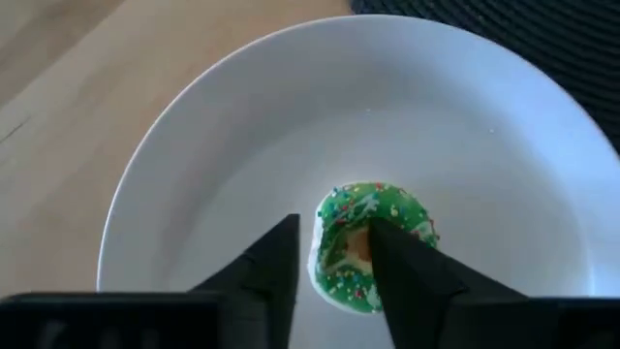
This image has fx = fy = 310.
1. Work out how much the end effector should move sideways and vertically to point at the green donut. In mm, please. Roughly is fine. Count left and down as positive.
-7, -8
2. Camera distance of the green donut? In mm, please. Roughly is fine.
113
